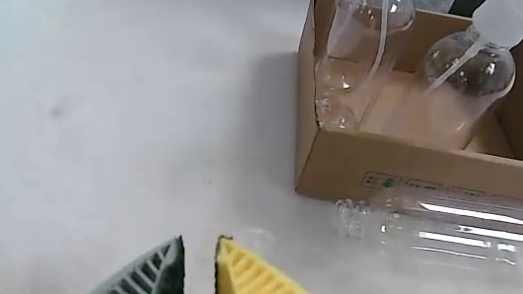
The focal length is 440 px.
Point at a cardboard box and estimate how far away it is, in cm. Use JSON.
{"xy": [339, 165], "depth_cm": 23.6}
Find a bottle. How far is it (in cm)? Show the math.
Location: (467, 72)
Opposite edges: (444, 38), (509, 89)
Span in pixels = sqrt((509 - 444)**2 + (89 - 38)**2) = 83 px
Real span ~ 3.8 cm
Distance = focal length * real span / span in pixels = 440 * 3.8 / 83 = 20.1 cm
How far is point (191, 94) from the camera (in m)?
0.307
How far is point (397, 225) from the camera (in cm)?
24.8
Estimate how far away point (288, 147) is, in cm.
28.2
